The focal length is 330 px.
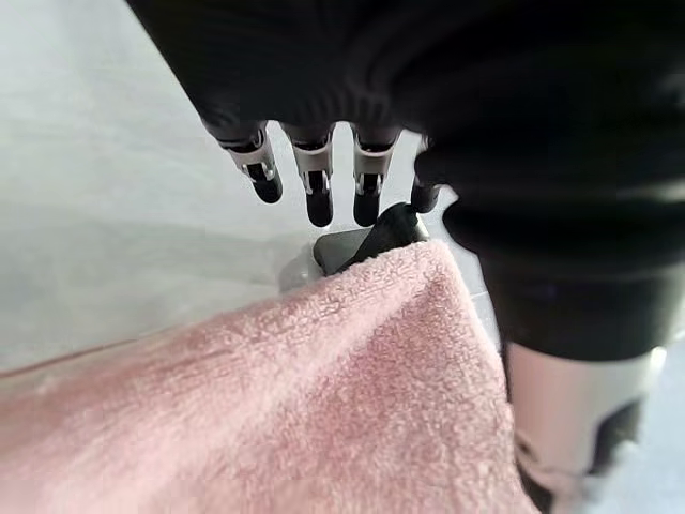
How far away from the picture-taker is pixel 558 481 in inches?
3.52

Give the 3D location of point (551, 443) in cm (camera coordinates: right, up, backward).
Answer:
(5.0, -4.2, -8.5)

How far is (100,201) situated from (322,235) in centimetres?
14.7

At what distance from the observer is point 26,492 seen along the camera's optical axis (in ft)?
0.429

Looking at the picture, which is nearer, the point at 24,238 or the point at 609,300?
the point at 609,300

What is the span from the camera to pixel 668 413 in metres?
0.277

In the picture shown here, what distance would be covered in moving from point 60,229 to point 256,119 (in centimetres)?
17.5

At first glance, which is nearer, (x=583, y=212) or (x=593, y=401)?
(x=583, y=212)

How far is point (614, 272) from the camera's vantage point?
0.046 metres

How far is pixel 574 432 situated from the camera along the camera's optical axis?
0.079m

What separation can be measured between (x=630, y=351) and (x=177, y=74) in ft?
0.375

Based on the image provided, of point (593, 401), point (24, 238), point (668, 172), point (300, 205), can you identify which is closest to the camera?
point (668, 172)

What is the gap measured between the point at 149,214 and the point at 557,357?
0.242 metres

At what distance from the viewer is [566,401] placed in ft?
0.243

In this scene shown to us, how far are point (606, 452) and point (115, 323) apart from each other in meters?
0.219

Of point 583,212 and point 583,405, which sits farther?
point 583,405

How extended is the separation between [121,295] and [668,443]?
16.16 inches

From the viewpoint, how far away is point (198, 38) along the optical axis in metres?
0.069

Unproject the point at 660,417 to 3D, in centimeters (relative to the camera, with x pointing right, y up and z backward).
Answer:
(25.4, -11.5, -27.5)

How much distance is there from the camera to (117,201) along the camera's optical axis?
22.1 cm

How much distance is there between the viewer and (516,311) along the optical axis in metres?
0.062

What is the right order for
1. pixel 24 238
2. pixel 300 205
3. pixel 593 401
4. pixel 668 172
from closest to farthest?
pixel 668 172 → pixel 593 401 → pixel 24 238 → pixel 300 205

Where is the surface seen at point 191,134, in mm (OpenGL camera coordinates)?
(-123, 110, -264)
